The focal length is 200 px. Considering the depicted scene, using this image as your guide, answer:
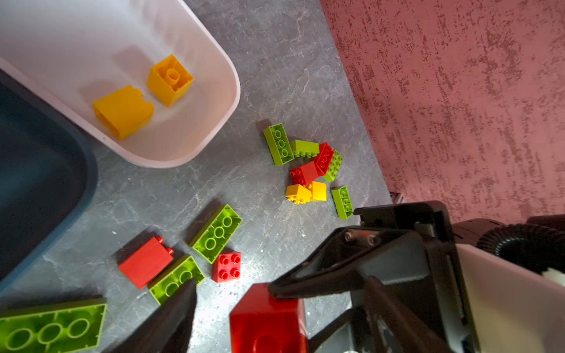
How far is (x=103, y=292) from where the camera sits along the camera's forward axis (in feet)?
0.642

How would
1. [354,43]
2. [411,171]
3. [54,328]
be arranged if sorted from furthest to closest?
1. [411,171]
2. [354,43]
3. [54,328]

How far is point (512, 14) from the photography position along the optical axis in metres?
0.394

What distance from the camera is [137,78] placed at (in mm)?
238

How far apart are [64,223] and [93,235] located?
7.0 cm

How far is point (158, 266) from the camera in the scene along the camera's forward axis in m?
0.214

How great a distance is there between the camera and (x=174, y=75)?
0.229m

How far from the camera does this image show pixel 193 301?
0.081 meters

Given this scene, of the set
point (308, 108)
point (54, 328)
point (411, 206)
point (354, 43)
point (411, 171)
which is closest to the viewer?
point (411, 206)

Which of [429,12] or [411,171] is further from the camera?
[411,171]

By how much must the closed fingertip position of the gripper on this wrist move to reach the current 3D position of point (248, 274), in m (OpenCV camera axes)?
(-0.047, 0.086, 0.201)

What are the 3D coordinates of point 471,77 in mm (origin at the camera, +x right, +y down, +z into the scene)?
(449, -213, 465)

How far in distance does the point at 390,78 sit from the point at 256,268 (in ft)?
1.934

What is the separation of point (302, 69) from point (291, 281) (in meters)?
0.440

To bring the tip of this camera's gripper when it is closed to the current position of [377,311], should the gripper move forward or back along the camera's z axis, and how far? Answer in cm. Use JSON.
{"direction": "back", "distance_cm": 2.0}

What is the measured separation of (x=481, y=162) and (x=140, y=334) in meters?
0.734

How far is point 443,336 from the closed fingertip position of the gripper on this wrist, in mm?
85

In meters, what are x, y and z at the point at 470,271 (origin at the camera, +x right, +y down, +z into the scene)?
(0.107, 0.051, 0.112)

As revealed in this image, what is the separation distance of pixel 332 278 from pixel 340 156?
42.4 centimetres

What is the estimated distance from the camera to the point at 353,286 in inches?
3.83

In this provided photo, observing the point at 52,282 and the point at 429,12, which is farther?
the point at 429,12

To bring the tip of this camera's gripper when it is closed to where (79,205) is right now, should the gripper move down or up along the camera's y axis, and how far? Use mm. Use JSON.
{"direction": "up", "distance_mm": 30}

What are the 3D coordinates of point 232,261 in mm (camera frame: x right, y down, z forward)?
(-63, 107, 262)

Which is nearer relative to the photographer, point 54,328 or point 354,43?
point 54,328

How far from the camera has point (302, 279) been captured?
0.344 ft

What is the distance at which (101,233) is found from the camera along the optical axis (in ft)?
0.658

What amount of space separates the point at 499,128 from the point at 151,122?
716 mm
